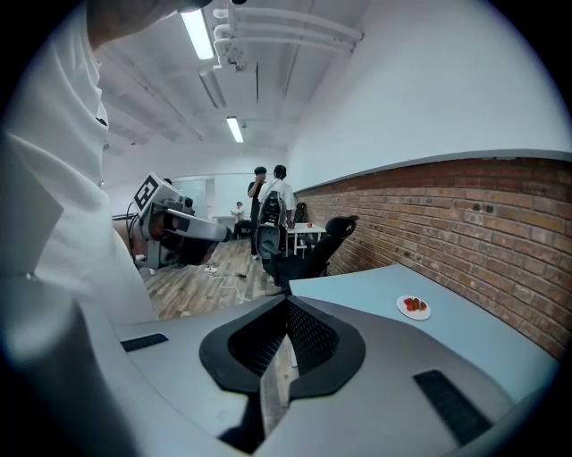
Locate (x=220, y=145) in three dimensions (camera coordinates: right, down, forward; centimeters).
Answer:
(-218.2, -270.5, 365.3)

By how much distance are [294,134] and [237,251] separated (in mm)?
3187

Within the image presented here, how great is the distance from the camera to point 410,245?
703mm

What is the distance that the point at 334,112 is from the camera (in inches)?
47.77

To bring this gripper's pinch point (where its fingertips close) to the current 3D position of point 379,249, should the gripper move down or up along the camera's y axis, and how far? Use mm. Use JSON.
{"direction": "down", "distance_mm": 110}

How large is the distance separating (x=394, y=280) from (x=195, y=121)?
4.502 metres

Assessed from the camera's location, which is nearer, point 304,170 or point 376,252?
point 376,252

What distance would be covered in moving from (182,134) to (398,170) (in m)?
5.112

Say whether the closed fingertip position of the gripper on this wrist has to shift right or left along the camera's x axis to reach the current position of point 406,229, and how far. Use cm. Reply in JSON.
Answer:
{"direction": "right", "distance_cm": 79.3}

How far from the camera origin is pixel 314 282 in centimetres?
64.4

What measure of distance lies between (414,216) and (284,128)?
3.399 metres

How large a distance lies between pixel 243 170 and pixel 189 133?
202.6 cm

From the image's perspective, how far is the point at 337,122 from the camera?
1205 millimetres

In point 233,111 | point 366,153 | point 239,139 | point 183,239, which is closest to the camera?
point 183,239

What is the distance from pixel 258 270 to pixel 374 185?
2.012 meters

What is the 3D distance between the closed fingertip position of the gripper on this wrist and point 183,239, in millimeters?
197

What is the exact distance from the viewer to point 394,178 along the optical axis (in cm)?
80.4

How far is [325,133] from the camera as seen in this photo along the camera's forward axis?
149.4 centimetres

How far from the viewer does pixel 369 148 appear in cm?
85.3

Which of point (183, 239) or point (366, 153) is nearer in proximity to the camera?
point (183, 239)

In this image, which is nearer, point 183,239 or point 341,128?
point 183,239

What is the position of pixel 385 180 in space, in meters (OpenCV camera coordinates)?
(0.751, -0.379, 0.887)

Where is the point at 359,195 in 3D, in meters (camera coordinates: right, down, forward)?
(0.691, -0.327, 1.210)

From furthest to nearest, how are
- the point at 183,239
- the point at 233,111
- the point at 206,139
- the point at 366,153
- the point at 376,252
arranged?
1. the point at 206,139
2. the point at 233,111
3. the point at 376,252
4. the point at 366,153
5. the point at 183,239

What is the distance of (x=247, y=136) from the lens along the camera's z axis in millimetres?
3287

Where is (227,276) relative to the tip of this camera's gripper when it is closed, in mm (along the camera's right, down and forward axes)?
(-943, 675, 1835)

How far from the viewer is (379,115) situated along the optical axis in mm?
680
